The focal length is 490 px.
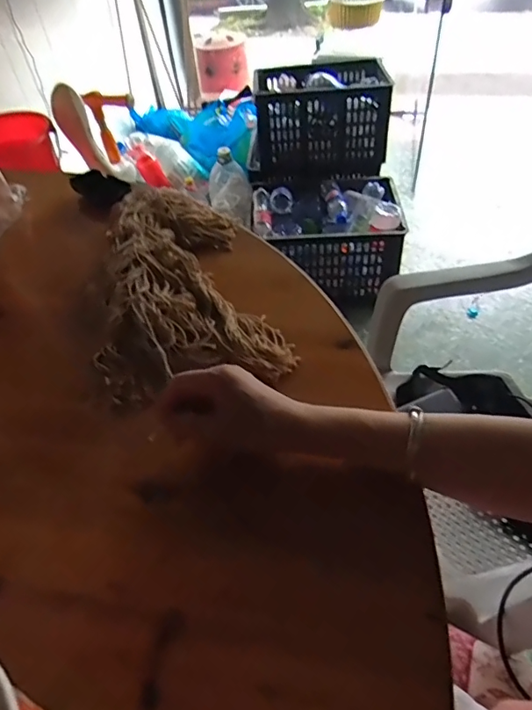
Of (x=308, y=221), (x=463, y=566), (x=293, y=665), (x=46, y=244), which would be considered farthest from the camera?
(x=308, y=221)

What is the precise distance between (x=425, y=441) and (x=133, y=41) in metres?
2.463

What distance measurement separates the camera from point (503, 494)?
1.246ft

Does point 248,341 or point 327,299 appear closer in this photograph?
point 248,341

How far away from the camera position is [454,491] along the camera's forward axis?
39.3cm

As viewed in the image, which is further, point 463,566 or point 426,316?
point 426,316

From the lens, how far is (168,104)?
2.547m

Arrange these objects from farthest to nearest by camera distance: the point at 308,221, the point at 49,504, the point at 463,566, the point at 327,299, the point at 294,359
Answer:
the point at 308,221
the point at 463,566
the point at 327,299
the point at 294,359
the point at 49,504

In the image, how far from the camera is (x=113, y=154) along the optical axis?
143.5 cm

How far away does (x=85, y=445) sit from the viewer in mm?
474

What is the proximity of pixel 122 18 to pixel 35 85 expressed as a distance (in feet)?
2.161

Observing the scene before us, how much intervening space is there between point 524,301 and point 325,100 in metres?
0.926

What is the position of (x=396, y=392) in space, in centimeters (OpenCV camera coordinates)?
(23.9, 6.8, 90.7)

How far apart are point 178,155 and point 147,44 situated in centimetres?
68.6

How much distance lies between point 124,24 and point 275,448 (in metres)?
2.377

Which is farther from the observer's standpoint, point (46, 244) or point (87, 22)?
point (87, 22)

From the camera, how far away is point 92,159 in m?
1.374

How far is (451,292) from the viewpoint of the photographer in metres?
0.844

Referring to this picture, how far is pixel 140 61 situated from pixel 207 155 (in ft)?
2.187

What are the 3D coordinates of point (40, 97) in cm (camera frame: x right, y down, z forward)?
(-79.1, -90.5, 173.8)

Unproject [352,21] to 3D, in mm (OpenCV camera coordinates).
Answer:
(358, -1379, 2048)

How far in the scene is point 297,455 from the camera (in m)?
0.390

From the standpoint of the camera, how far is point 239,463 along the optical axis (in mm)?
395
